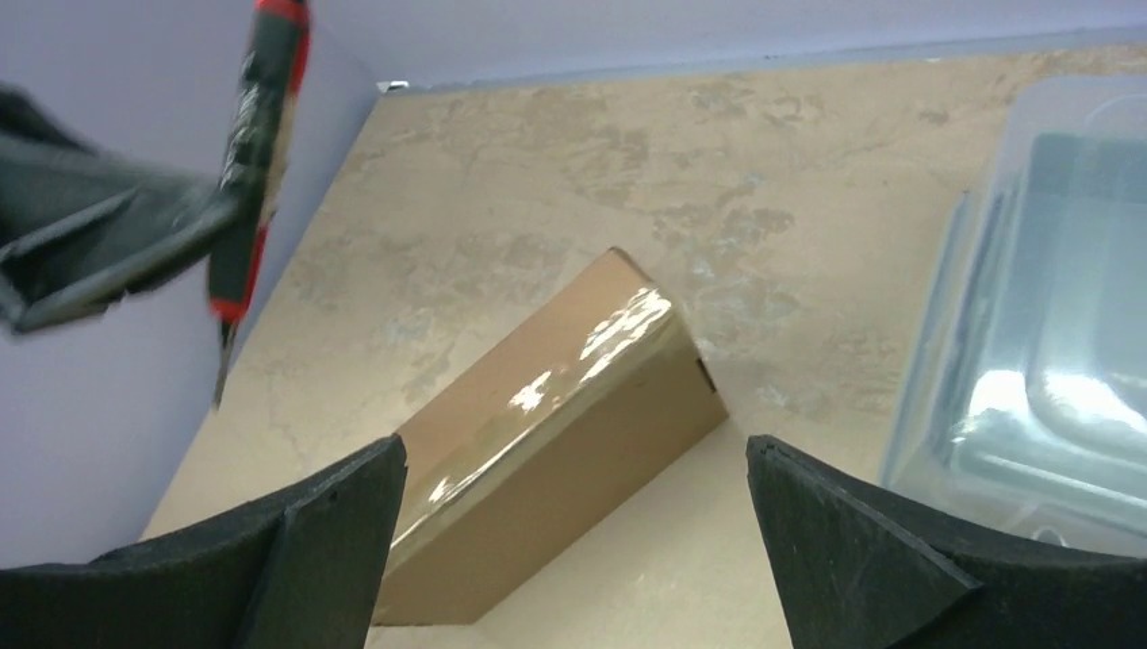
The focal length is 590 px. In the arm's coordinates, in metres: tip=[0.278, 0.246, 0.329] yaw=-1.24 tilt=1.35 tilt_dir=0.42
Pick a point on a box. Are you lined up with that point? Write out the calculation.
Box: at (587, 402)
Spot straight below the gripper: (751, 579)
Offset right in the image ≈ -0.051 m
Offset up in the image ≈ 0.070 m
Image right, in the arm's axes = (cos(yaw), sin(yaw)) = (cos(-1.24), sin(-1.24)) = (0.325, -0.946)
Image up, in the arm's axes = (-sin(yaw), cos(yaw)) = (0.946, 0.325)
Move = offset right × image right + offset up × image up = -0.051 × (0.325, -0.946) + 0.070 × (0.946, 0.325) = (0.050, 0.071) m
Goal = tip + move = (0.278, 0.246) + (0.050, 0.071) = (0.328, 0.317) m
Length of the move = √(0.050² + 0.071²) = 0.087 m
Lined up (within 0.02 m)? 0.087 ≥ 0.02, so no
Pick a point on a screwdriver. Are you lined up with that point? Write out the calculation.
Screwdriver: at (276, 47)
Spot straight below the gripper: (751, 579)
Offset right in the image ≈ -0.105 m
Offset up in the image ≈ 0.152 m
Image right, in the arm's axes = (cos(yaw), sin(yaw)) = (cos(-1.24), sin(-1.24)) = (0.325, -0.946)
Image up, in the arm's axes = (-sin(yaw), cos(yaw)) = (0.946, 0.325)
Move = offset right × image right + offset up × image up = -0.105 × (0.325, -0.946) + 0.152 × (0.946, 0.325) = (0.110, 0.149) m
Goal = tip + move = (0.278, 0.246) + (0.110, 0.149) = (0.388, 0.395) m
Length of the move = √(0.110² + 0.149²) = 0.185 m
Lined up (within 0.02 m)? 0.185 ≥ 0.02, so no
